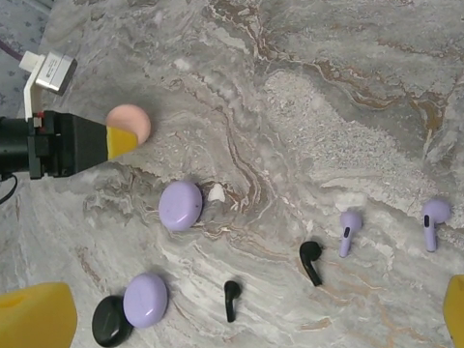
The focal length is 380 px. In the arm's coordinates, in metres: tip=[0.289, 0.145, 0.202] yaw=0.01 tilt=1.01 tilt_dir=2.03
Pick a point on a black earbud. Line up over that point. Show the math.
Black earbud: at (310, 250)
Spot straight below the gripper: (430, 309)
Error right in the picture ≈ -0.075 m
Error up in the picture ≈ 0.044 m
Picture right, in the arm's axes = (cos(yaw), sin(yaw)) = (cos(0.01), sin(0.01)) = (1.000, 0.010)
Picture up, in the arm's axes = (-sin(yaw), cos(yaw)) = (-0.010, 1.000)
Move = error right × picture right + error up × picture up = -0.075 × (1.000, 0.010) + 0.044 × (-0.010, 1.000) = (-0.075, 0.043) m
New position = tip + move = (0.289, 0.145) + (-0.075, 0.043) = (0.214, 0.188) m
Length of the move = √((-0.075)² + 0.043²) = 0.086 m
Already lined up (within 0.02 m)? 0.086 ≥ 0.02, so no
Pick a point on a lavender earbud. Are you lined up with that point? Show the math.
Lavender earbud: at (438, 211)
Spot straight below the gripper: (430, 309)
Error right in the picture ≈ 0.019 m
Error up in the picture ≈ 0.057 m
Picture right, in the arm's axes = (cos(yaw), sin(yaw)) = (cos(0.01), sin(0.01)) = (1.000, 0.010)
Picture up, in the arm's axes = (-sin(yaw), cos(yaw)) = (-0.010, 1.000)
Move = error right × picture right + error up × picture up = 0.019 × (1.000, 0.010) + 0.057 × (-0.010, 1.000) = (0.018, 0.057) m
New position = tip + move = (0.289, 0.145) + (0.018, 0.057) = (0.307, 0.202) m
Length of the move = √(0.018² + 0.057²) = 0.060 m
Lined up (within 0.02 m)? 0.060 ≥ 0.02, so no
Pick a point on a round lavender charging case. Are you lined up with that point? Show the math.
Round lavender charging case: at (180, 209)
Spot straight below the gripper: (430, 309)
Error right in the picture ≈ -0.199 m
Error up in the picture ≈ 0.095 m
Picture right, in the arm's axes = (cos(yaw), sin(yaw)) = (cos(0.01), sin(0.01)) = (1.000, 0.010)
Picture up, in the arm's axes = (-sin(yaw), cos(yaw)) = (-0.010, 1.000)
Move = error right × picture right + error up × picture up = -0.199 × (1.000, 0.010) + 0.095 × (-0.010, 1.000) = (-0.200, 0.093) m
New position = tip + move = (0.289, 0.145) + (-0.200, 0.093) = (0.089, 0.238) m
Length of the move = √((-0.200)² + 0.093²) = 0.221 m
Lined up (within 0.02 m)? 0.221 ≥ 0.02, so no
